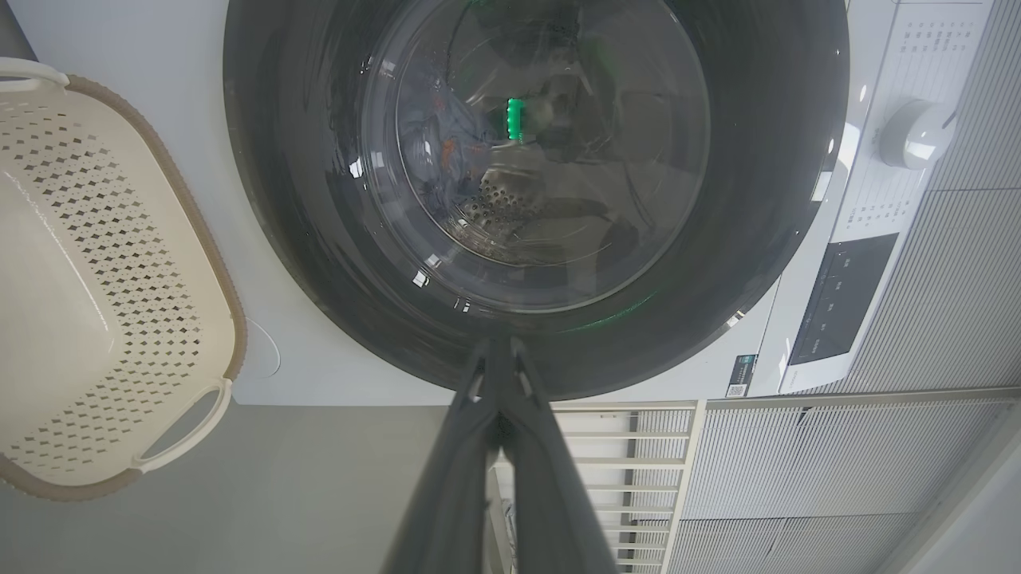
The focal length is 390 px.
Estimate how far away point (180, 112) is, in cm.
33.5
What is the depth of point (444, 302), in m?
0.409
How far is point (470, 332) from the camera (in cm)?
40.8
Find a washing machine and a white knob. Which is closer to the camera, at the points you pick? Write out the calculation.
Washing machine: pixel (604, 178), depth ≈ 36.1 cm
White knob: pixel (916, 138), depth ≈ 32.1 cm
Comparison: 32.1 < 36.1
Closer: white knob
